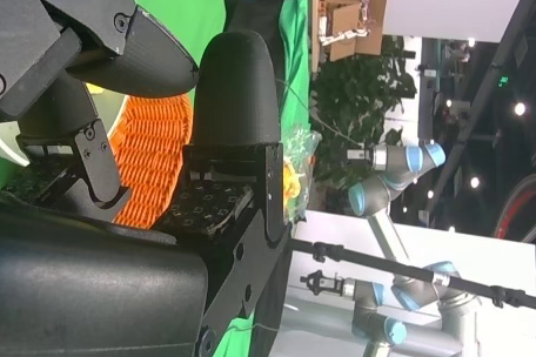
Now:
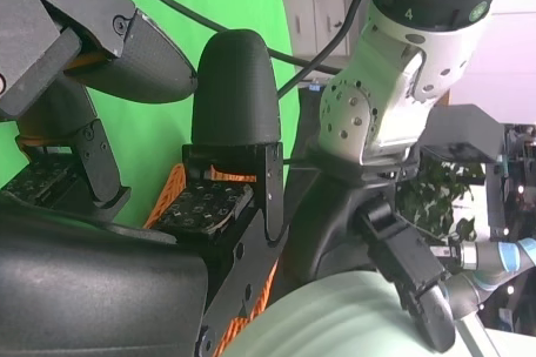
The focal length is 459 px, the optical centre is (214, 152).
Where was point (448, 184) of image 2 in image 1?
[382, 97]
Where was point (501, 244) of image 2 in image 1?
[408, 148]
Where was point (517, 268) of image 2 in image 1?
[420, 168]
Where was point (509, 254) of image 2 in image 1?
[414, 156]
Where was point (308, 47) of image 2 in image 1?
out of view
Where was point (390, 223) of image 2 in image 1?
hidden
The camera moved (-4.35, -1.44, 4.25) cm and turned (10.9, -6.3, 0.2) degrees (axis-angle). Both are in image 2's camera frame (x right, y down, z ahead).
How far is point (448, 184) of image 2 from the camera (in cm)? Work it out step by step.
In image 1: (382, 97)
Lens distortion: small
Corrected for the turn = (382, 97) rotated by (-10.9, 6.3, -0.2) degrees = (441, 183)
Shift in x = 441 - 448 = -7 px, too small to triangulate
Estimated depth ~ 388.4 cm
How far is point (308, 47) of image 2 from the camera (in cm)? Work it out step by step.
In image 1: out of view, so can't triangulate
Estimated depth ~ 215.6 cm
